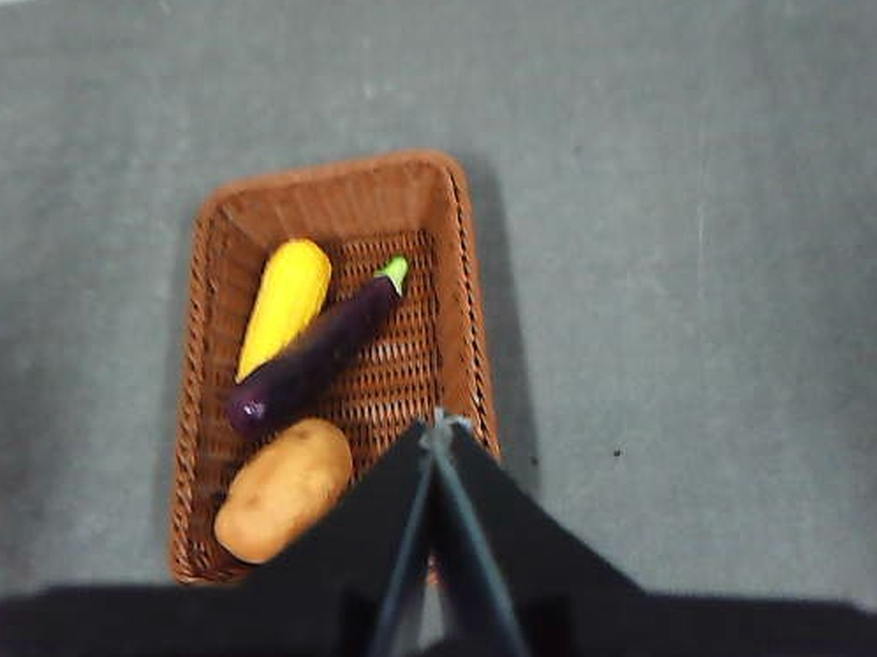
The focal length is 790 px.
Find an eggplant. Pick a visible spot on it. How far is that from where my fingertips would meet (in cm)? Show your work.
Where the fingertips would meet: pixel (442, 437), depth: about 13.4 cm
Eggplant: pixel (286, 384), depth: about 47.3 cm
Ahead = object depth - fingertip depth = 47.3 - 13.4 = 33.9 cm
Right of the fingertips: about -9.4 cm
Down from the fingertips: about 3.4 cm
Distance = sqrt(ahead^2 + right^2 + down^2) = sqrt(33.9^2 + (-9.4)^2 + 3.4^2) = 35.3 cm
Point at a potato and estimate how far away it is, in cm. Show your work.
Position in the image: (294, 479)
Edge pixels: (226, 548), (343, 431)
Span in the image = sqrt((343 - 226)^2 + (548 - 431)^2) = 165 px
Physical span: about 9.2 cm
Depth = focal length * physical span / span in the image = 790 * 9.2 / 165 = 44.0 cm
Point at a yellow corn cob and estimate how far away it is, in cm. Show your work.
Position in the image: (298, 268)
Edge pixels: (255, 304), (311, 321)
Span in the image = sqrt((311 - 255)^2 + (321 - 304)^2) = 59 px
Physical span: about 3.9 cm
Depth = focal length * physical span / span in the image = 790 * 3.9 / 59 = 52.2 cm
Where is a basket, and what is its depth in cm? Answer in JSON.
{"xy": [400, 203], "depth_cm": 57.6}
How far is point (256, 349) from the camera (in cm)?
51.4
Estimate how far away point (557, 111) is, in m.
0.639
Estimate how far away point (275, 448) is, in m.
0.467
